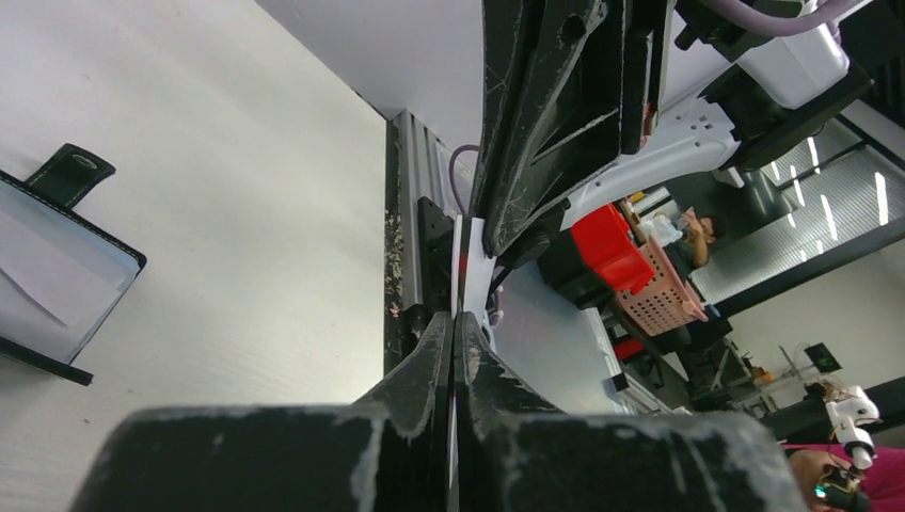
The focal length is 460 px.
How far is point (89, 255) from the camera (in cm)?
21.0
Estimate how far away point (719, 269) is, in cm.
347.5
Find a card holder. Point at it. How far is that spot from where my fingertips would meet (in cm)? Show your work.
Where the fingertips would meet: at (453, 315), depth ≈ 14.9 cm
Card holder: at (70, 269), depth ≈ 19.2 cm
Forward = object depth − fingertip depth = 19.2 − 14.9 = 4.3 cm
Right of the fingertips ≈ -16.2 cm
Down from the fingertips ≈ -1.4 cm
Straight-line distance = √(forward² + right² + down²) = √(4.3² + (-16.2)² + (-1.4)²) = 16.8 cm
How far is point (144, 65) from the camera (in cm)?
32.4
